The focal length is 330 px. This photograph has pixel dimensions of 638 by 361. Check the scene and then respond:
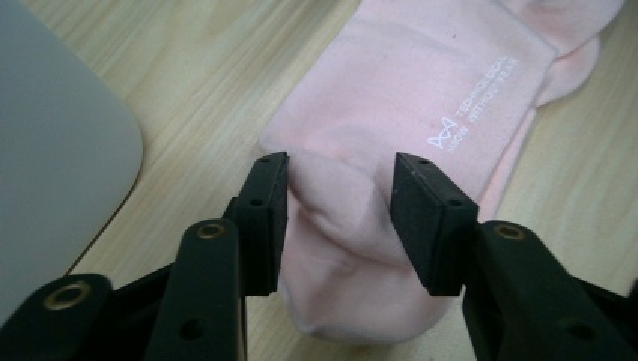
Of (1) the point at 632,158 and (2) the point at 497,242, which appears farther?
(1) the point at 632,158

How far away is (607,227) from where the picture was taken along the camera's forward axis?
0.12 metres

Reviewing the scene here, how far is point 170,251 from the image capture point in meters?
0.12

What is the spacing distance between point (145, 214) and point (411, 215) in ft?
0.33

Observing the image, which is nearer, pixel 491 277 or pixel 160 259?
pixel 491 277

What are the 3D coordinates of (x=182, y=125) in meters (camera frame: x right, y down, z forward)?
(-0.057, -0.023, 0.136)

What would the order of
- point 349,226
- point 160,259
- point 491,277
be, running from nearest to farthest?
1. point 491,277
2. point 349,226
3. point 160,259

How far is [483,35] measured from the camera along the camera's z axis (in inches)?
5.15

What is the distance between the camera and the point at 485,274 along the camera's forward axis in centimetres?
6.5

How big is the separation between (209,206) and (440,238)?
87 mm

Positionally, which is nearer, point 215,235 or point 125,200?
point 215,235

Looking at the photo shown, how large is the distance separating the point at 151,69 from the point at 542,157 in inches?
6.61

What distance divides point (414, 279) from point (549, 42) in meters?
0.12

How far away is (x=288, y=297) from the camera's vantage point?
0.352ft

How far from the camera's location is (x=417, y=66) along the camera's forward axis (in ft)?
0.41

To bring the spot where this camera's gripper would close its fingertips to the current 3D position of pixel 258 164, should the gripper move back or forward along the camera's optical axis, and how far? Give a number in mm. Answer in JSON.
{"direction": "back", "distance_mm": 18}

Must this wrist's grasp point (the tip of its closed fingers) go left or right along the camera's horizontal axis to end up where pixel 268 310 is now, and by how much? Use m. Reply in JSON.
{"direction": "left", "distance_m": 0.028}

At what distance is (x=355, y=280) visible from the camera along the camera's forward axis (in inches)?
4.08

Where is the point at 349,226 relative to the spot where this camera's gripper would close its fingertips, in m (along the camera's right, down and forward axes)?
(0.000, 0.012, -0.012)

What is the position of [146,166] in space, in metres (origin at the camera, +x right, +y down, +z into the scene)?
(-0.070, -0.006, 0.132)

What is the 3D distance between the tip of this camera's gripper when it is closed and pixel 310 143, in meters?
0.02

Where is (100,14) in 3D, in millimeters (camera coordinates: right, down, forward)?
(-103, -79, 153)

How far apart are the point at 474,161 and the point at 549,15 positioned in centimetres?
7.8

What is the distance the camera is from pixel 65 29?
0.495 feet

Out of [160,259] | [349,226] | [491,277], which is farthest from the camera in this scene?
[160,259]

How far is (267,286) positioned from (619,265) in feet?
0.41

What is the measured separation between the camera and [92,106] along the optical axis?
0.10m
